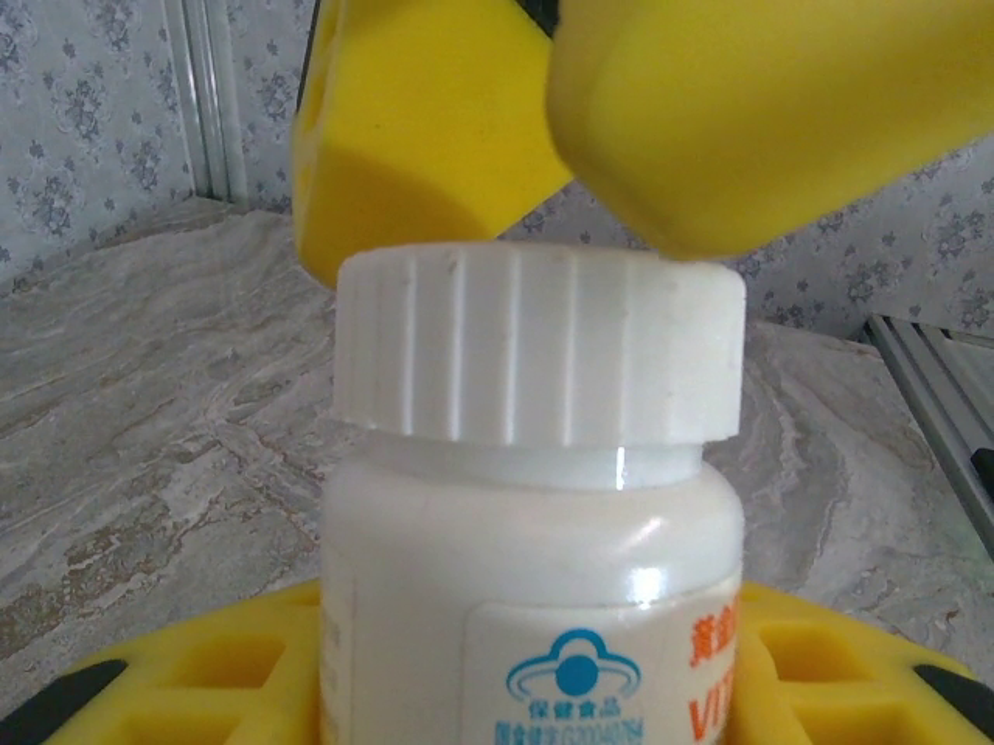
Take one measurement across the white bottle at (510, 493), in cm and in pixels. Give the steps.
Actual span: about 3.8 cm
Opposite edges: (325, 492), (736, 495)
Apparent span = sqrt((736 - 325)^2 + (495 - 492)^2) = 411 px
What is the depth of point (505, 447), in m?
0.05
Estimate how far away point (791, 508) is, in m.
0.39
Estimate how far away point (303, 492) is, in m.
0.34
